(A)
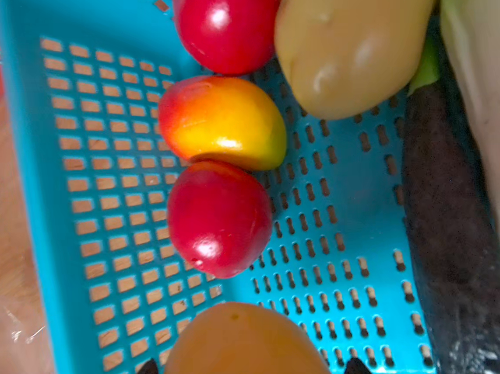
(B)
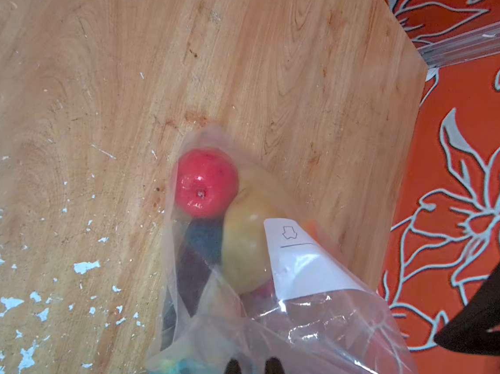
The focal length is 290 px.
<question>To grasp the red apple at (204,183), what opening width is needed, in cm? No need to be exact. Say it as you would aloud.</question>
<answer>six centimetres</answer>
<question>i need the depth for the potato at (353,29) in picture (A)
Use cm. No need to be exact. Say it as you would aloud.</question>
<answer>eleven centimetres</answer>
